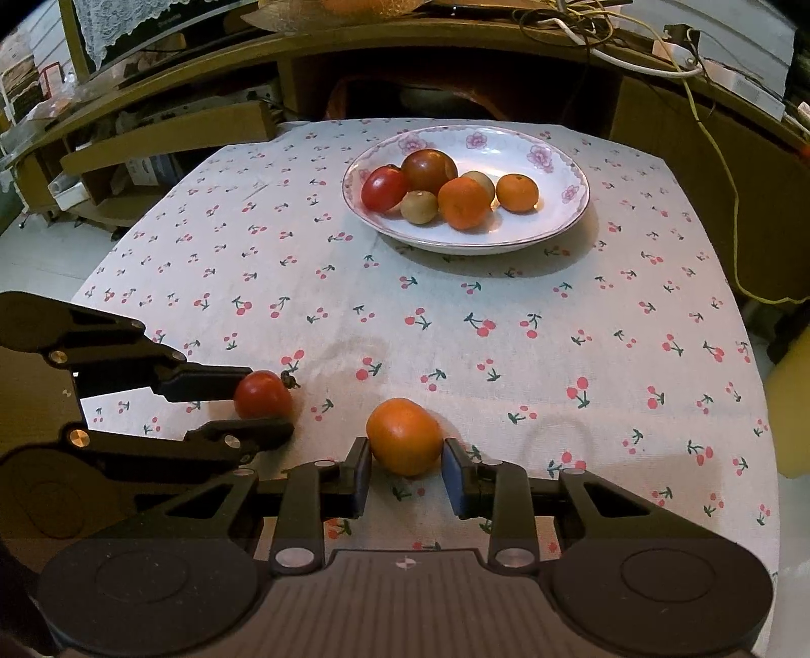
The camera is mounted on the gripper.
1. If the arm slides the orange fruit at pixel column 406, row 439 to the right in the image, does that move it toward or away from the dark red round fruit at pixel column 262, row 396?
away from
2. To grab the dark red round fruit at pixel column 262, row 396 from the side while staying clear of the orange fruit at pixel column 406, row 439, approach from its left or right side, camera's view?
left
